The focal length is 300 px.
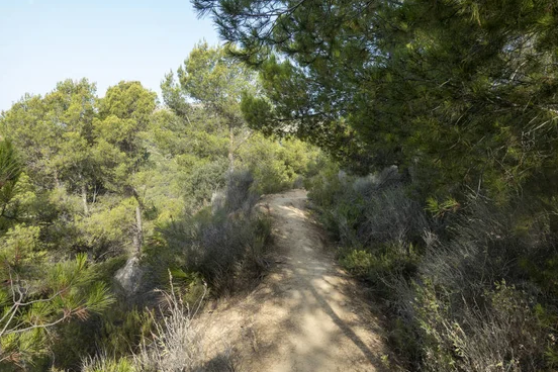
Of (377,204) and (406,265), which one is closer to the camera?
(406,265)

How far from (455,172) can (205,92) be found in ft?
49.6

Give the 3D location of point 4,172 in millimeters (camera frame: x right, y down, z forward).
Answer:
(-2010, -101, 2217)

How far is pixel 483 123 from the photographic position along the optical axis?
1.87 m

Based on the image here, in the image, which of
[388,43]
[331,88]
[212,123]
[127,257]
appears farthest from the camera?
[212,123]

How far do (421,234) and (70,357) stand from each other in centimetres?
537

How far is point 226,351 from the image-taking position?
2.79m

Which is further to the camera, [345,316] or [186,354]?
[345,316]

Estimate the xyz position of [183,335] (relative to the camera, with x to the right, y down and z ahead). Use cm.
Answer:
(-82, 128, 263)

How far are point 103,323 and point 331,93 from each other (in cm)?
514

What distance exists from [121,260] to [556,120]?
13.1m

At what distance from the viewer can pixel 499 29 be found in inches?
62.5

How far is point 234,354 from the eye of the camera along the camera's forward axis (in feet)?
11.5

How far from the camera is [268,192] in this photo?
1482cm

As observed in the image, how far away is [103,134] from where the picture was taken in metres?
16.0

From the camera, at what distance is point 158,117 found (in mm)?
16290

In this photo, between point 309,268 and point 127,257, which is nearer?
point 309,268

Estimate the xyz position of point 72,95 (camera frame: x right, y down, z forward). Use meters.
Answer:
(-11.11, -4.87, 16.23)

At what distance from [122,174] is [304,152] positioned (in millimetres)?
11309

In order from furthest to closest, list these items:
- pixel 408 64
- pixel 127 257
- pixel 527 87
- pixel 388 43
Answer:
1. pixel 127 257
2. pixel 388 43
3. pixel 408 64
4. pixel 527 87

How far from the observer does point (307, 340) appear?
12.3ft

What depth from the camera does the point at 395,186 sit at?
7.30 metres

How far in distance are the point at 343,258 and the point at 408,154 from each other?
320 centimetres
